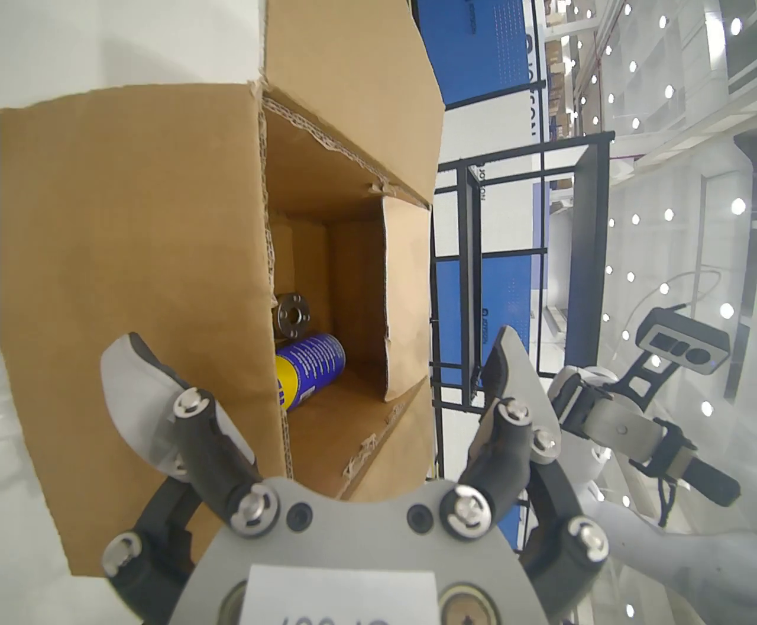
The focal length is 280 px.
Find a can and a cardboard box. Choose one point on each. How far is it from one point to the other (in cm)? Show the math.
Can: at (311, 363), depth ≈ 30.9 cm
Cardboard box: at (151, 207), depth ≈ 10.7 cm
Gap across the image ≈ 9.7 cm
Depth gap = 30.9 - 10.7 = 20.2 cm
Distance = sqrt(gap across the image^2 + depth gap^2) = sqrt(9.7^2 + 20.2^2) = 22.4 cm
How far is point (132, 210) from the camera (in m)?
0.11
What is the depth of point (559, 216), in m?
3.02
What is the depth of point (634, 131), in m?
3.62
